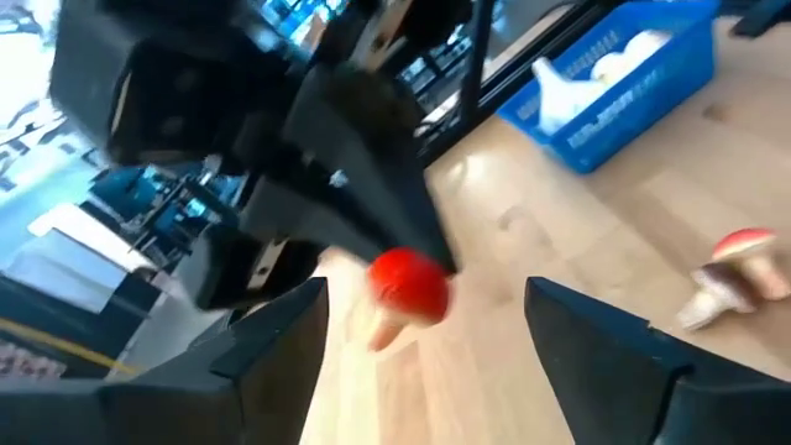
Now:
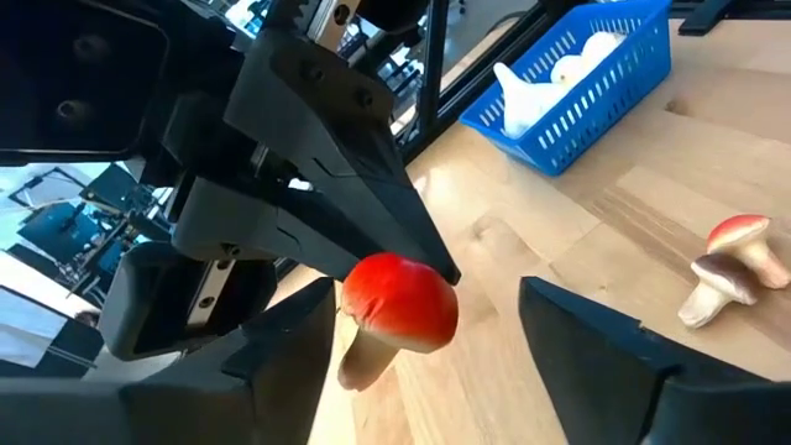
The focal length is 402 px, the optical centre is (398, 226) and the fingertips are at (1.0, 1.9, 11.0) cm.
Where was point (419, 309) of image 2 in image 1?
[421, 296]
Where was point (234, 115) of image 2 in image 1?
[289, 133]
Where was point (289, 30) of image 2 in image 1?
[334, 65]
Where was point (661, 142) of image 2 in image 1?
[693, 148]
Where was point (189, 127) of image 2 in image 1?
[254, 138]
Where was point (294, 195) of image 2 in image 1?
[334, 193]
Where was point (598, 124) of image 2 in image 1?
[632, 126]
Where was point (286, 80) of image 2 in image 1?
[330, 106]
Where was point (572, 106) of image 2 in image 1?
[606, 108]
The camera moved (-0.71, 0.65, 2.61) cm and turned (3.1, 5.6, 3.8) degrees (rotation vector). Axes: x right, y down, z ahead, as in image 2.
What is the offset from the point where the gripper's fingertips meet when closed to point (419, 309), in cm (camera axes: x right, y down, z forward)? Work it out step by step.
Same point in image 1: (421, 296)
Lens distortion: small
Without the rotation = (421, 296) rotated by (-3.1, -5.6, -3.8) degrees = (387, 318)
Disparity in x = 387 - 419 = -32 px
Pixels from centre = 387 - 398 = -11 px
Depth = (focal length * move right - pixels from centre * move ahead) / disparity = (402 * (-0.71) - (-11) * 2.61) / (-32) = (-285.42 - (-28.71)) / (-32) = -256.71 / (-32) = 8.0 cm
Right of the camera = (x - centre x) * depth / focal length = (419 - 398) * 8.0 / 402 = 0.4 cm
Down from the camera = (y - centre y) * depth / focal length = (309 - 226) * 8.0 / 402 = 1.7 cm
Offset = (right, down, depth) - fingertips = (0.4, 1.7, 8.0) - (1.0, 1.9, 11.0) = (-0.6, -0.2, -3.0) cm
Between the fingers? maybe
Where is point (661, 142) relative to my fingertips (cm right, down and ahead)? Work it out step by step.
Same point in image 1: (693, 148)
Lens distortion: small
Without the rotation = (693, 148) rotated by (-3.1, -5.6, -3.8) degrees = (629, 158)
Disparity in x = 629 - 661 = -32 px
Pixels from centre = 629 - 398 = 231 px
Depth = (focal length * move right - pixels from centre * move ahead) / disparity = (402 * (-0.71) - 231 * 2.61) / (-32) = (-285.42 - 602.91) / (-32) = -888.33 / (-32) = 27.8 cm
Right of the camera: about 18.4 cm
Down from the camera: about -5.9 cm
Offset = (right, down, depth) - fingertips = (18.4, -5.9, 27.8) - (1.0, 1.9, 11.0) = (17.4, -7.8, 16.8) cm
Between the fingers? no
